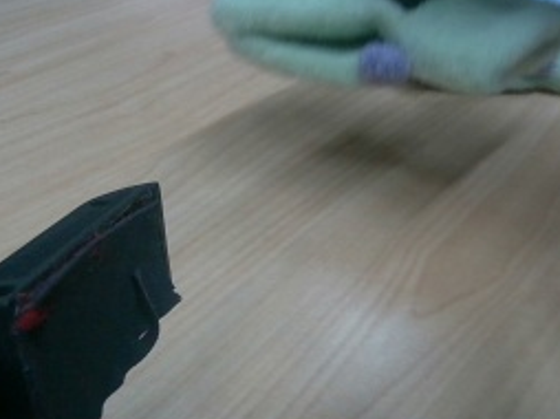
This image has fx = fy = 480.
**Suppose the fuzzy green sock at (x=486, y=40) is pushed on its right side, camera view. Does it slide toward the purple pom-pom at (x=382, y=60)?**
Yes.

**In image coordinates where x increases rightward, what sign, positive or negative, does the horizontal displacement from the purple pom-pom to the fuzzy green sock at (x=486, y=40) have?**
Positive.

